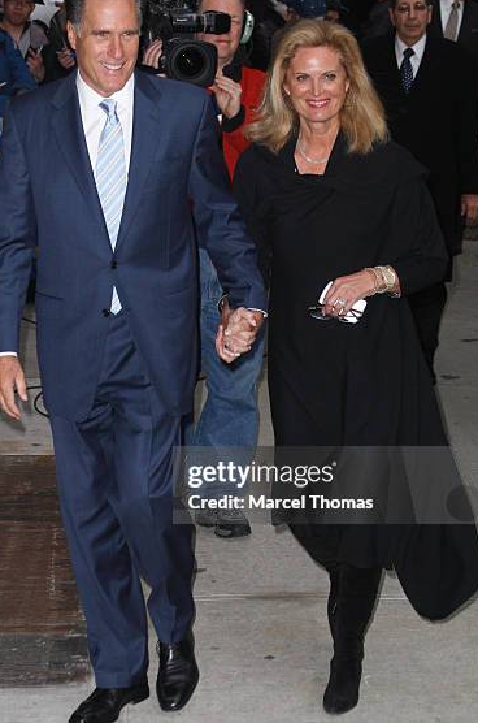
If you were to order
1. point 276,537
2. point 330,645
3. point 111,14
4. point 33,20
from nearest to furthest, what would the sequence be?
1. point 111,14
2. point 330,645
3. point 276,537
4. point 33,20

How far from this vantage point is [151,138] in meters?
4.13

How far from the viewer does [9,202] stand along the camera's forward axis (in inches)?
163

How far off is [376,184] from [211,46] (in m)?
1.06

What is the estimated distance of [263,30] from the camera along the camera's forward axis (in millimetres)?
13810

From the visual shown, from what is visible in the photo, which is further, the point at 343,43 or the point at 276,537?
the point at 276,537

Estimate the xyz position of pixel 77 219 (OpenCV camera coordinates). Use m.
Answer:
(-0.44, -0.39, 4.08)

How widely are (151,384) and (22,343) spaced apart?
4560mm

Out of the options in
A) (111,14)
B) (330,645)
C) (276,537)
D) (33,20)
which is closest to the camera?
(111,14)

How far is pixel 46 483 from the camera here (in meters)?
6.38

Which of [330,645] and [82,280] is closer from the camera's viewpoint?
[82,280]

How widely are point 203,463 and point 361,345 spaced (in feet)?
5.35

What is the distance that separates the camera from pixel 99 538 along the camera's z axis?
14.2ft

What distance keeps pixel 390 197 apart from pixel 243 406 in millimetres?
1508

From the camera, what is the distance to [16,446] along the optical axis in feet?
22.7

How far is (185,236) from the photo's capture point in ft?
14.0

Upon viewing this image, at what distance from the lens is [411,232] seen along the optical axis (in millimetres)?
4526

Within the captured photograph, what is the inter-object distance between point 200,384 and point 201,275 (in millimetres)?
1981

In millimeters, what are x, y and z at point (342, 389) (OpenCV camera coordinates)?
(319, 86, 4591)

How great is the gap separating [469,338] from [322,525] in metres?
4.43

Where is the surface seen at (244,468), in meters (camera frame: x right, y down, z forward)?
(0.02, 0.43, 5.96)

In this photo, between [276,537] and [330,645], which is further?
[276,537]

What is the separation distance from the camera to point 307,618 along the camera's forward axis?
5045 millimetres
